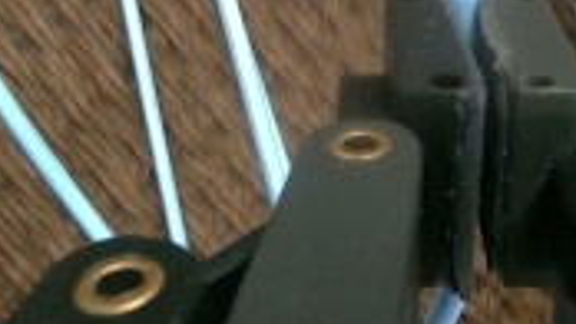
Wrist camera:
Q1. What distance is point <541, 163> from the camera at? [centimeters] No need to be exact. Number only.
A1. 8

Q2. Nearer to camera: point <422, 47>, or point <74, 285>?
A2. point <74, 285>

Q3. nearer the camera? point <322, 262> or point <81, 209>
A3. point <322, 262>

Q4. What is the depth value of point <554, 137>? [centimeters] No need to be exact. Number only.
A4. 8

